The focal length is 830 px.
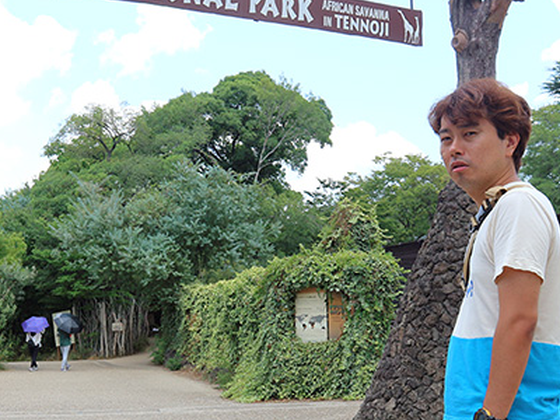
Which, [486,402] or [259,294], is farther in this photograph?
[259,294]

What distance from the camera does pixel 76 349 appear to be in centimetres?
2485

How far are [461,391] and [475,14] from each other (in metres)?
6.87

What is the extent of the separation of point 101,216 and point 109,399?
10.1 m

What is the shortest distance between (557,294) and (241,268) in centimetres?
1885

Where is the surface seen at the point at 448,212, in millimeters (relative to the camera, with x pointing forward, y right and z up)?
(7682, 1493, -30)

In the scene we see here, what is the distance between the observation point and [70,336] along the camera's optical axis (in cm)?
2224

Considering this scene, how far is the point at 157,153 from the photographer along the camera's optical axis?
40941 mm

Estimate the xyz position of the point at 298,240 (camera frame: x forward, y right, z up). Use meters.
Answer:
(36.17, 0.78, -1.32)

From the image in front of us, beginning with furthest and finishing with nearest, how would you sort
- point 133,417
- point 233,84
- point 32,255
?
point 233,84, point 32,255, point 133,417

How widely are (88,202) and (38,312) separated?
18.3 ft

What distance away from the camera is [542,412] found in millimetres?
2077

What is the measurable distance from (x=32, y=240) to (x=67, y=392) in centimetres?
1409

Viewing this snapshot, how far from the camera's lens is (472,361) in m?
2.14

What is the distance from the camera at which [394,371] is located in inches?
296

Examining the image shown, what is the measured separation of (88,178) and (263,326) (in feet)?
78.7

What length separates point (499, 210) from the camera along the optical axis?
7.17ft

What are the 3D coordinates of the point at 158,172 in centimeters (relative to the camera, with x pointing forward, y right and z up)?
(3599, -527, 160)

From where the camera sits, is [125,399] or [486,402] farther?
[125,399]

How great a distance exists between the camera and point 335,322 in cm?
1153

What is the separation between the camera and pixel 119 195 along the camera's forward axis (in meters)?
23.4

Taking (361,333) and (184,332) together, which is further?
(184,332)

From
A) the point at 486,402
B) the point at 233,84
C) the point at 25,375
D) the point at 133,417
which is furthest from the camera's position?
the point at 233,84
